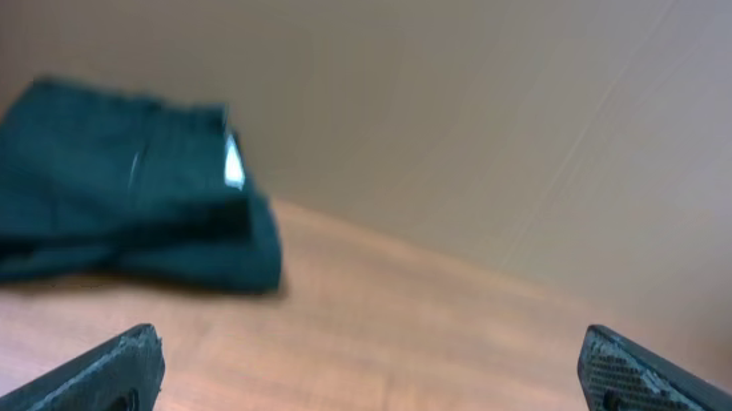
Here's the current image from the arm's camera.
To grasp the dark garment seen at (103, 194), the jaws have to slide left.
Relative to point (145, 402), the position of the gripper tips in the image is higher.
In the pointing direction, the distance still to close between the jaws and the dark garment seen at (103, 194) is 261 millimeters.
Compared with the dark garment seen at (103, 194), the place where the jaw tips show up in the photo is lower.
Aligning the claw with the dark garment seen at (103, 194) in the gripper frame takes 234 millimeters left and 92 millimeters down.
